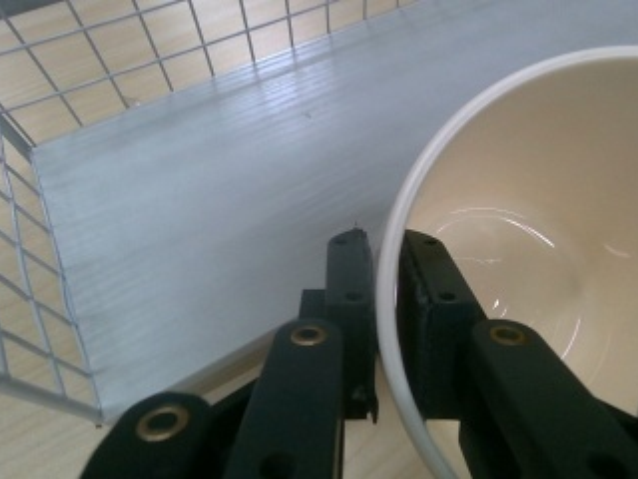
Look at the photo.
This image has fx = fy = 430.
**Question:** the depth at pixel [58, 302]?
**Answer:** 7.8 in

**Question:** the depth at pixel [136, 234]?
**Answer:** 7.8 in

**Question:** the depth at pixel [46, 320]?
**Answer:** 7.6 in

**Question:** the depth at pixel [206, 296]?
**Answer:** 7.1 in

**Question:** the depth at pixel [54, 296]?
**Answer:** 7.9 in

**Question:** the depth at pixel [74, 384]?
**Answer:** 7.0 in

**Question:** What depth does the camera see pixel [268, 210] at?
**Answer:** 7.9 in

